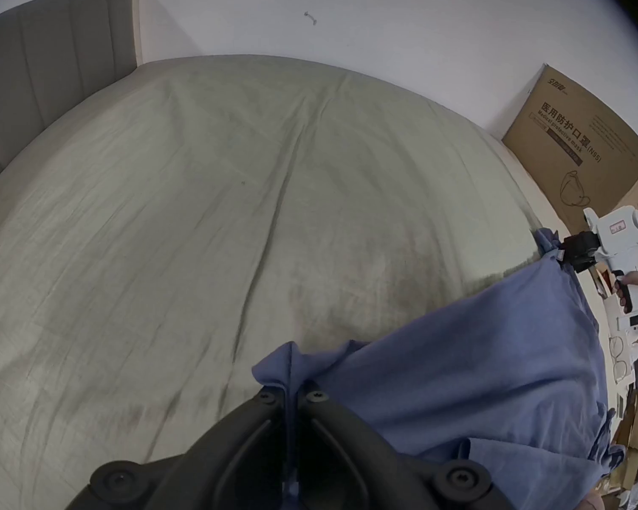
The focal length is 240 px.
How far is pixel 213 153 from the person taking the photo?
22.3cm

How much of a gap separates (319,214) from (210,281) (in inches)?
4.08

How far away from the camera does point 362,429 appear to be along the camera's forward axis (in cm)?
6.5

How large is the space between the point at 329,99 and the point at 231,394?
47.8 cm

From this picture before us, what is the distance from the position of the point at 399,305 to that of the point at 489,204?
0.294m

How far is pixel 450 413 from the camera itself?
0.429ft

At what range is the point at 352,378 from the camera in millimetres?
133

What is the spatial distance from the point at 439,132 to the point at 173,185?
53.7 centimetres

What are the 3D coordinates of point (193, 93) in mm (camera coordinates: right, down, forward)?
(-208, -297, 330)

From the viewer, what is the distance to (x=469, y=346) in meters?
0.152

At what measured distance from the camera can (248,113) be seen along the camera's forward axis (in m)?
0.296

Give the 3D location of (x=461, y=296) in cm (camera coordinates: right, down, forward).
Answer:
(12.9, 3.3, 19.3)

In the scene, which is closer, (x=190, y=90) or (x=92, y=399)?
(x=92, y=399)

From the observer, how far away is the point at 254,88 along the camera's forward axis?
1.227 ft

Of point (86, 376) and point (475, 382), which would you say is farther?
point (475, 382)

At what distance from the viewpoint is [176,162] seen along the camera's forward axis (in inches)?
8.08

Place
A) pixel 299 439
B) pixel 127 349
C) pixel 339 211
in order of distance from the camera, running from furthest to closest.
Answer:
pixel 339 211
pixel 127 349
pixel 299 439
